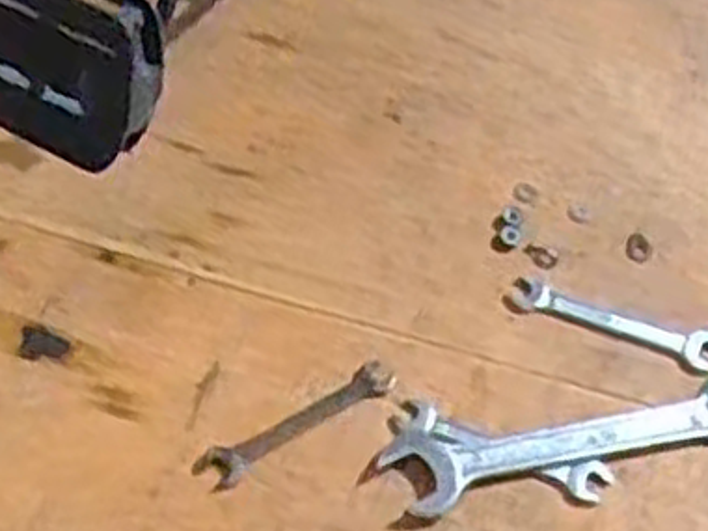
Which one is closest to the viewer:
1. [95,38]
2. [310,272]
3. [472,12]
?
[95,38]

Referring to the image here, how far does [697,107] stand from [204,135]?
402 mm

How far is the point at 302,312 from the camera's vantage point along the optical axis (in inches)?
35.12

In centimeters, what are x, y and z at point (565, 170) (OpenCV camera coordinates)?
(16.6, -7.5, 97.2)

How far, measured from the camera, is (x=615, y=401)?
0.87m

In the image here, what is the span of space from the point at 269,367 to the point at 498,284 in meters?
0.18

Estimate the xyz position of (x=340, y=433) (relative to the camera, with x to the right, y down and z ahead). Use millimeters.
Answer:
(-9, 113, 841)

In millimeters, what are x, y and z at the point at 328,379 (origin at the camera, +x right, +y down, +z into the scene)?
(-17, 79, 860)

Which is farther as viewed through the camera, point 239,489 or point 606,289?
point 606,289

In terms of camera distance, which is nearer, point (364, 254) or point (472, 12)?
point (364, 254)

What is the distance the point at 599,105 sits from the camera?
1.02m

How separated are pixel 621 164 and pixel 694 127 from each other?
0.07m

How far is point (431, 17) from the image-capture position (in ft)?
3.42

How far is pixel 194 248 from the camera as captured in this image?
3.009 ft

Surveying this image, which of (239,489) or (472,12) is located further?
(472,12)

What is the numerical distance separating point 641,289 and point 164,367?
352mm

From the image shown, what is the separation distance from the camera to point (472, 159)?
3.219ft

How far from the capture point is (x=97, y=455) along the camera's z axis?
83.1 cm

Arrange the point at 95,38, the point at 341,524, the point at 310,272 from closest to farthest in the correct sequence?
the point at 95,38 < the point at 341,524 < the point at 310,272

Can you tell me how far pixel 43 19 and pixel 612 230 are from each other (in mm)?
576

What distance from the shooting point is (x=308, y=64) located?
1.00m

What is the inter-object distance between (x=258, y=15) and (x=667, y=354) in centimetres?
42.6

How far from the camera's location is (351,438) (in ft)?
2.75
